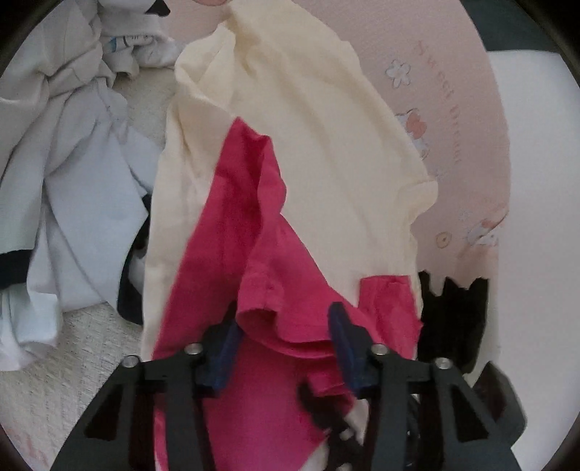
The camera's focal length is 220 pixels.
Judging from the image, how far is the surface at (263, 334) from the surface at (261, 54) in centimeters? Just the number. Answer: 27.1
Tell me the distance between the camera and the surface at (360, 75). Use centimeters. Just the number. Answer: 25.3
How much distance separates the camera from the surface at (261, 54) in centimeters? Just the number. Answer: 18.2
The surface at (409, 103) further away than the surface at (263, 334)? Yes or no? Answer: yes
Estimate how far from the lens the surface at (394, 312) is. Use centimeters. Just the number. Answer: 26.1
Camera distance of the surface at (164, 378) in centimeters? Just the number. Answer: 5.8
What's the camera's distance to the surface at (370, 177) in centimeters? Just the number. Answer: 30.1
